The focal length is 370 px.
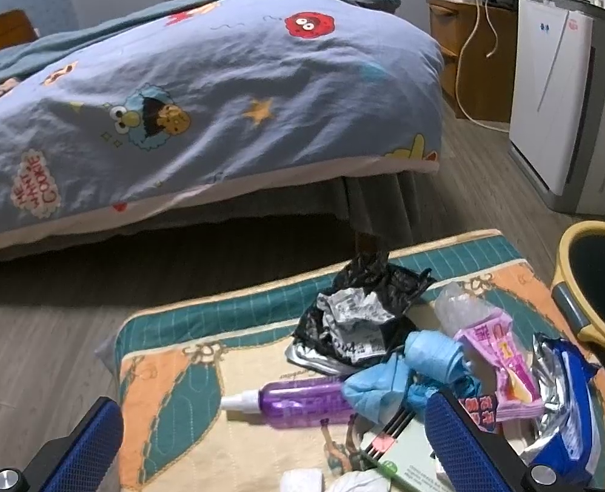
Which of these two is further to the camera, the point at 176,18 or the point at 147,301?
the point at 147,301

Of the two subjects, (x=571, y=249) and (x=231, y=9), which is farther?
(x=231, y=9)

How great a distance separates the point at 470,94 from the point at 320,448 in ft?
4.789

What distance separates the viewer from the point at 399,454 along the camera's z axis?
26.0 centimetres

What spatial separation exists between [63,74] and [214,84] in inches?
15.62

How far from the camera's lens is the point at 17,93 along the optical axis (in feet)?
2.204

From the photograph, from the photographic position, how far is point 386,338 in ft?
1.109

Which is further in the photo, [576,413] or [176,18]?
[176,18]

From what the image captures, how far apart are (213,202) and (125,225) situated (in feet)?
0.674

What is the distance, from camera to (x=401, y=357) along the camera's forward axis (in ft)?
1.007

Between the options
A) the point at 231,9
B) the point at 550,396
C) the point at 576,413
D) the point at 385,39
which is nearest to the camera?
the point at 576,413

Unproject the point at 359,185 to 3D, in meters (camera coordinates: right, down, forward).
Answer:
(0.097, -0.103, 0.623)

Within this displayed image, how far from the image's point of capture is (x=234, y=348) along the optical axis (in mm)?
381

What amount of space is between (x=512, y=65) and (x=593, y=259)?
42.86 inches

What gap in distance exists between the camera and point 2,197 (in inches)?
26.20

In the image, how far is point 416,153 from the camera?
510 millimetres

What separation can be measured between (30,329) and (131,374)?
2.032ft

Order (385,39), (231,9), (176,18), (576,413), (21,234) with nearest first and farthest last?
(576,413) < (385,39) < (231,9) < (176,18) < (21,234)

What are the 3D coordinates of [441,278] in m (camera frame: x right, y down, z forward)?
(0.167, 0.036, 0.425)

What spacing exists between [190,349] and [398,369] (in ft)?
0.734

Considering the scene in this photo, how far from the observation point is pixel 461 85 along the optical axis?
129.9 cm

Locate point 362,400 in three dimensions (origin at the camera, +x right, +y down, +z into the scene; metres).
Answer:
(0.050, 0.121, 0.277)

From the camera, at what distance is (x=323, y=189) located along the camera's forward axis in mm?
638
